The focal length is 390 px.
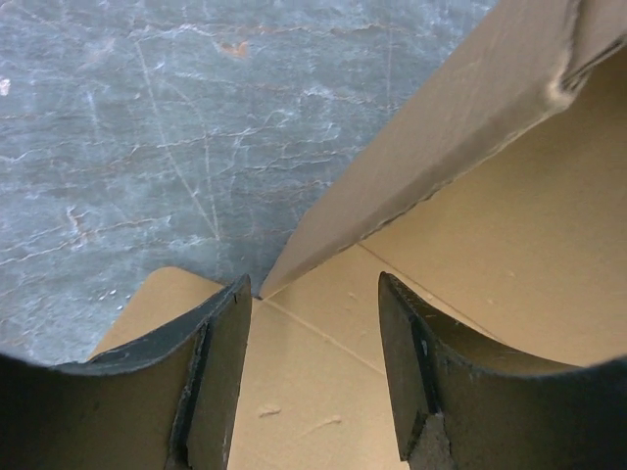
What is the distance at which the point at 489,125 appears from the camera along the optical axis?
0.202 ft

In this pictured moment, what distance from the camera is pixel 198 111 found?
226mm

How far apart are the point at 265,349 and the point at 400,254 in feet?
0.317

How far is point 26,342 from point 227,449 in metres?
0.135

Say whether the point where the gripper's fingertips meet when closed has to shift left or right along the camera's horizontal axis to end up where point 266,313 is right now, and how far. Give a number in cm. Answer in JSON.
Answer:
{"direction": "left", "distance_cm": 2.7}

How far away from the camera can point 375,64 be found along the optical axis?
26.5 centimetres

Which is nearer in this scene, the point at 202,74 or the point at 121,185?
the point at 121,185

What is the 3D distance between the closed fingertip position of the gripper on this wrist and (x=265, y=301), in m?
0.075

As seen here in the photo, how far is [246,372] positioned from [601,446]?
0.624 feet

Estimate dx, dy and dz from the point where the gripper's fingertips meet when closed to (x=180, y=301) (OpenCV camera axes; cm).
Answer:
(-6.9, 1.4, 4.7)

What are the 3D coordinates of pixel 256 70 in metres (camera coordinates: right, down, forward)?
(-0.040, -0.104, 0.240)

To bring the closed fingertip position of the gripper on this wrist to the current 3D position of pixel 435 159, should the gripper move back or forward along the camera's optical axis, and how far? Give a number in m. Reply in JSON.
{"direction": "back", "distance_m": 0.074}

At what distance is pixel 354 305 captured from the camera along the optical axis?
0.757ft

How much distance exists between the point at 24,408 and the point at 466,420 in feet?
0.202

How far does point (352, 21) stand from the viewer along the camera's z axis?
26.6 cm

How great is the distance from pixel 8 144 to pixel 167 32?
107 mm

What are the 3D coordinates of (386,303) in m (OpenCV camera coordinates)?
(0.024, 0.024, 0.136)

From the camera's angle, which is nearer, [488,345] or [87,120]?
[488,345]

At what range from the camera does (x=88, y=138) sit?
0.678 feet

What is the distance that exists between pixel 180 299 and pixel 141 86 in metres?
0.125

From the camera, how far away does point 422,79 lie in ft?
0.900

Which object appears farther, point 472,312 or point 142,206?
point 472,312

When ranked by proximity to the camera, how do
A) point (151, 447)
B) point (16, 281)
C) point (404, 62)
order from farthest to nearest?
point (404, 62)
point (16, 281)
point (151, 447)

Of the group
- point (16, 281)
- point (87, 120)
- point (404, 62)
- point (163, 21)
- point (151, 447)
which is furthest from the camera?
point (404, 62)

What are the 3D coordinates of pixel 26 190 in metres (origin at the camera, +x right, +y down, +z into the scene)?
(-0.150, -0.023, 0.194)

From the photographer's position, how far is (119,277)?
7.83 inches

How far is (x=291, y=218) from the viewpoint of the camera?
230 millimetres
